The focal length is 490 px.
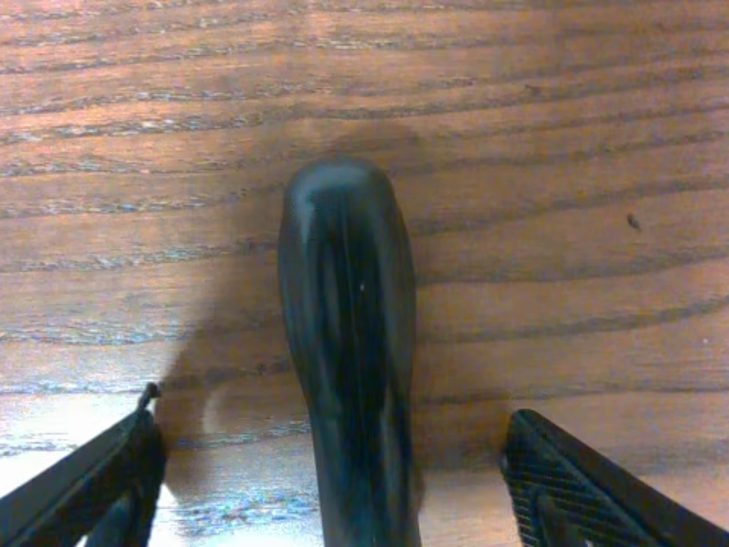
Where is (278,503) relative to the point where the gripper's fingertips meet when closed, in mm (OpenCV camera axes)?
(-11, 12, 4)

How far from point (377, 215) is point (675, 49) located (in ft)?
0.235

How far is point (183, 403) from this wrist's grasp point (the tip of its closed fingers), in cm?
3.1

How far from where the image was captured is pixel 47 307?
9.4cm

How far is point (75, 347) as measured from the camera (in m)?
0.095

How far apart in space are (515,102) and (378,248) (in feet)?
0.145

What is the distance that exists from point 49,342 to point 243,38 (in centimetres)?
7.2

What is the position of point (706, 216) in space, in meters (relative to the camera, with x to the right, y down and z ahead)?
(0.068, -0.011, 0.103)

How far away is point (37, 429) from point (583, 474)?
10.0 centimetres

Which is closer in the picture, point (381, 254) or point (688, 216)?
point (381, 254)

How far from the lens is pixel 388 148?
0.098m

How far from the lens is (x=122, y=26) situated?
0.093m

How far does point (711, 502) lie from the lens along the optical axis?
104 millimetres

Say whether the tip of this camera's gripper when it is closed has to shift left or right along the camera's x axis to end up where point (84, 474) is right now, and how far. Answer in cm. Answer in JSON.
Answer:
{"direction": "left", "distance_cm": 3.3}

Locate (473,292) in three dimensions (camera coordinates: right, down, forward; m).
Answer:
(0.021, 0.004, 0.100)

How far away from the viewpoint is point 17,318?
94mm

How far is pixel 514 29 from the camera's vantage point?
0.099 meters

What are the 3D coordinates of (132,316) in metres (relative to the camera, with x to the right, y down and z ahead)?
(-0.046, 0.009, 0.095)

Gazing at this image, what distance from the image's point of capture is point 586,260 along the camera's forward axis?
0.332ft

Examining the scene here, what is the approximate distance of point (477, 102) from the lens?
99 millimetres

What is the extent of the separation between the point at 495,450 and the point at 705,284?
0.054m

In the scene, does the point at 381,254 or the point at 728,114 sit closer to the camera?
the point at 381,254

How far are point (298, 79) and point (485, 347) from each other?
0.212 ft
